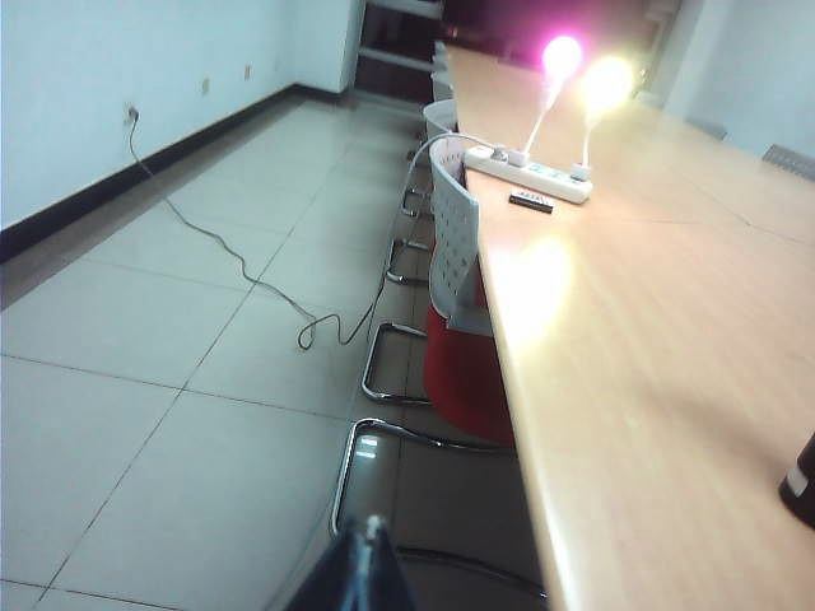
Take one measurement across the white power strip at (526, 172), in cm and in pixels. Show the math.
Real size ≈ 27.4 cm
Endpoints: (467, 153), (589, 194)
Apparent size = √((589 - 467)² + (194 - 153)²) = 129 px
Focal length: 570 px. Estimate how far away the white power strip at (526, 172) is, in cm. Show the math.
Depth = focal length × real size / apparent size = 570 × 27.4 / 129 = 121.1 cm
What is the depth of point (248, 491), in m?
1.32
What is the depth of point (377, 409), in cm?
165.8
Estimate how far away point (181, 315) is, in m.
1.91
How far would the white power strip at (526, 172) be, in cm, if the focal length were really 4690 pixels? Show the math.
Depth = focal length × real size / apparent size = 4690 × 27.4 / 129 = 996.2 cm
